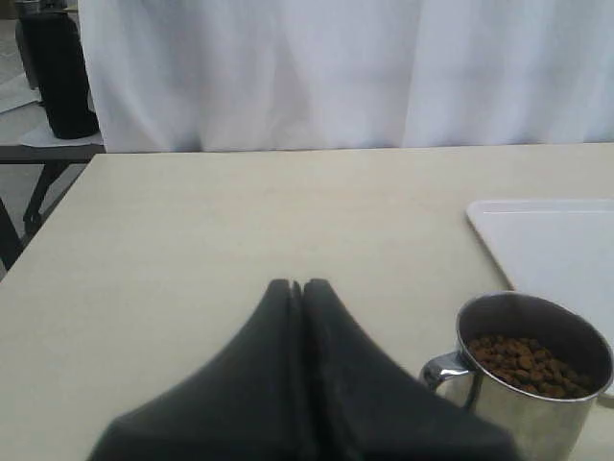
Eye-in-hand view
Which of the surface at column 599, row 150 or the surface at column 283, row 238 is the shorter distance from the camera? The surface at column 283, row 238
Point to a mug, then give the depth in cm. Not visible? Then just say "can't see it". column 531, row 383, 27.0 cm
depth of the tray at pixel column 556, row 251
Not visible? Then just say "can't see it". 46.2 cm
